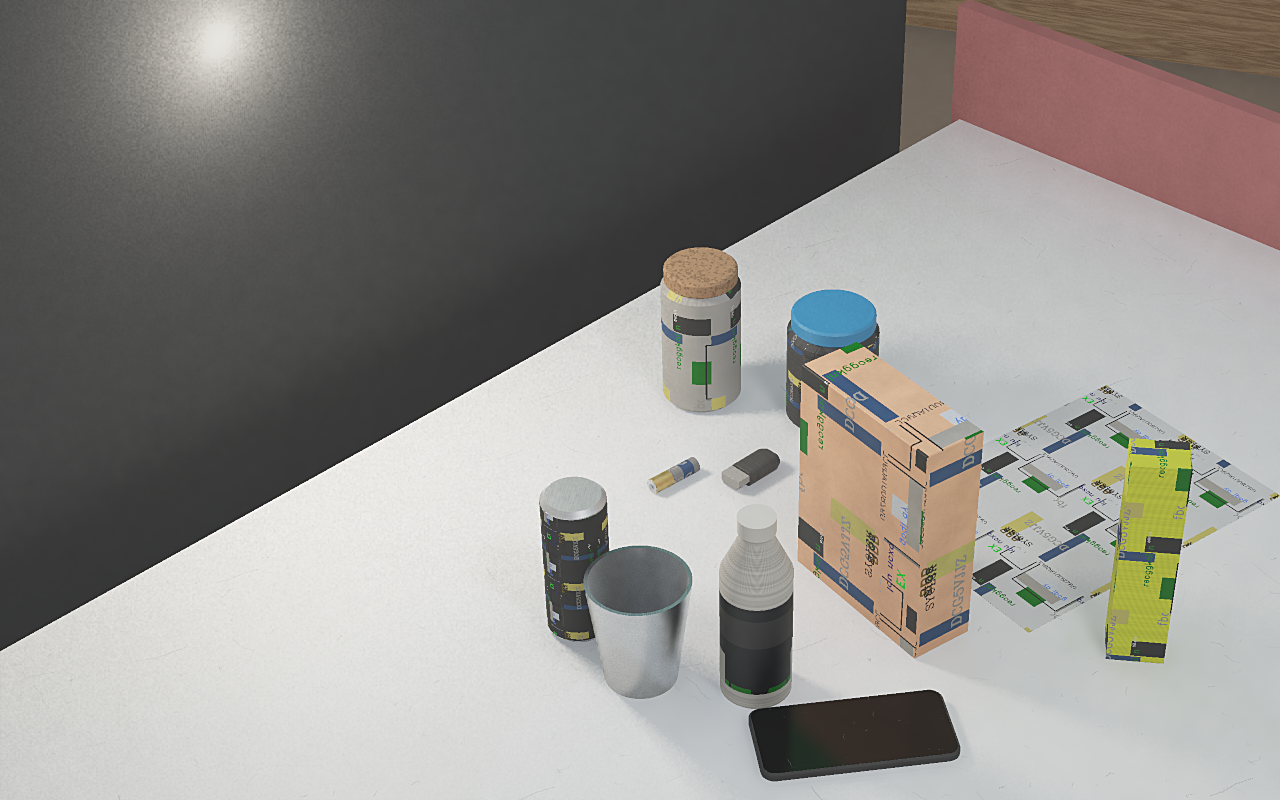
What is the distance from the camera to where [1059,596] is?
5.905 feet

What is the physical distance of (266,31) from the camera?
1.844 m

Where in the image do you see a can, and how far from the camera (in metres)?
[571,551], 1.710 metres

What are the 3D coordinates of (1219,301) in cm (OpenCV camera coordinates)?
(56.9, -9.7, 215.2)

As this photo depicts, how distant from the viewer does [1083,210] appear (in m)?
2.300

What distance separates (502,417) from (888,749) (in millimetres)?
548

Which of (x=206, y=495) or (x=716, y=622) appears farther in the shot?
(x=206, y=495)

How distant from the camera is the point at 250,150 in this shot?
1884mm

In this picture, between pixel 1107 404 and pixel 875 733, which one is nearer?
pixel 875 733

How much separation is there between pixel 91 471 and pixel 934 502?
741mm

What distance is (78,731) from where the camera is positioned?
5.579 feet

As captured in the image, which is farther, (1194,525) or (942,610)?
(1194,525)

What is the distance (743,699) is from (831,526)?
0.556 ft

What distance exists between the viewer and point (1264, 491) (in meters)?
1.906

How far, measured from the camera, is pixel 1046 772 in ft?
5.373

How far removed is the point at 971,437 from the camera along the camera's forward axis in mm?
1646

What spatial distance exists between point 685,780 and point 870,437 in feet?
0.971

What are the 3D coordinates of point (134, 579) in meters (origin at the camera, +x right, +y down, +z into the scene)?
(-0.426, 0.151, 1.849)
